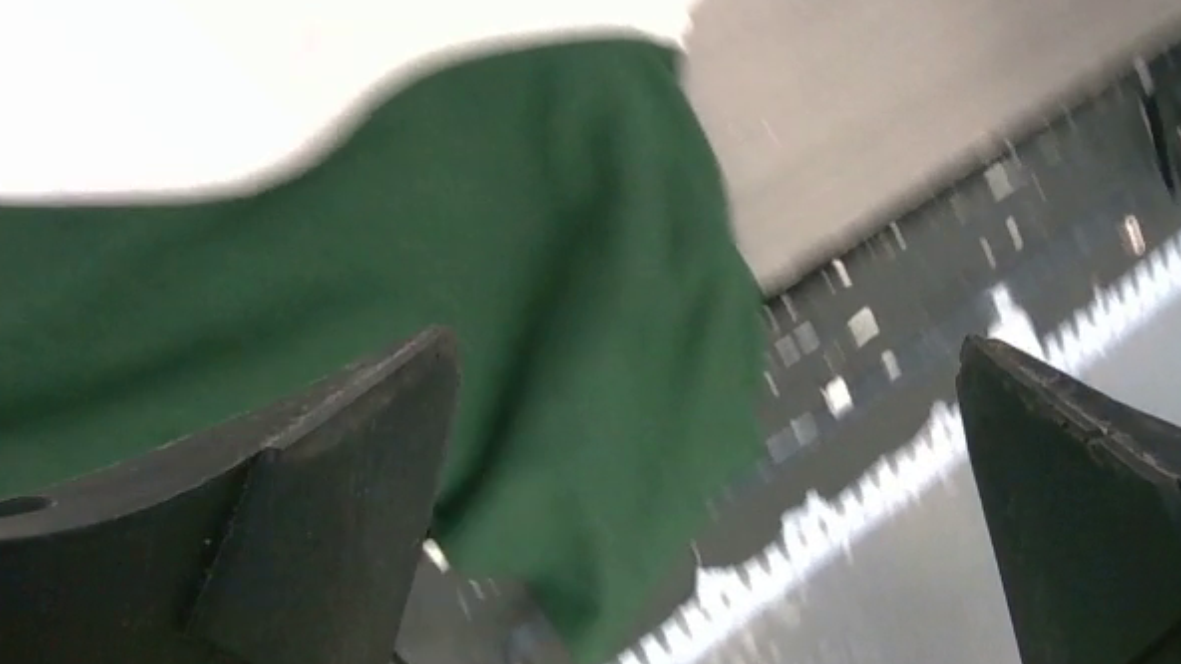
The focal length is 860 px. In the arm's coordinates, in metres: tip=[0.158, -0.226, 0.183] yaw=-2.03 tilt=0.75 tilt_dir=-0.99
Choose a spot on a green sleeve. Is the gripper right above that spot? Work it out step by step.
Green sleeve: at (473, 224)
Going straight down, the gripper lands at: (504, 195)
Offset right in the picture ~ -0.011 m
Offset up in the picture ~ -0.009 m
Picture right, in the arm's axes = (cos(yaw), sin(yaw)) = (cos(-2.03), sin(-2.03)) = (-0.443, -0.896)
Picture up, in the arm's axes = (-sin(yaw), cos(yaw)) = (0.896, -0.443)
Move = offset right * picture right + offset up * picture up = -0.011 * (-0.443, -0.896) + (-0.009) * (0.896, -0.443) = (-0.003, 0.014) m
New position = tip + move = (0.158, -0.226) + (-0.003, 0.014) = (0.155, -0.212) m
Length of the move = sqrt((-0.003)**2 + 0.014**2) = 0.014 m
Lined up (within 0.02 m)? 0.014 < 0.02, so yes
